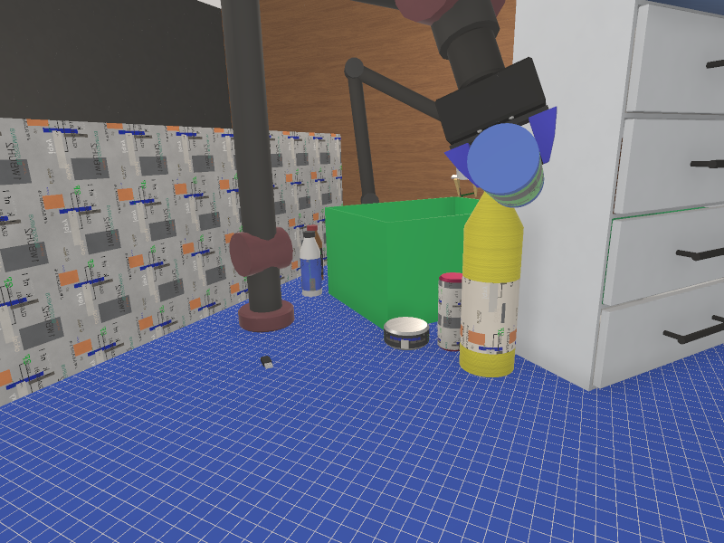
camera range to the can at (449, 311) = 775 millimeters
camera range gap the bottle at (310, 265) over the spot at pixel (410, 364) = 347 millimeters
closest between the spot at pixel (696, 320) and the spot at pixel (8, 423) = the spot at pixel (8, 423)
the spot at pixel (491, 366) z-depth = 697 millimeters
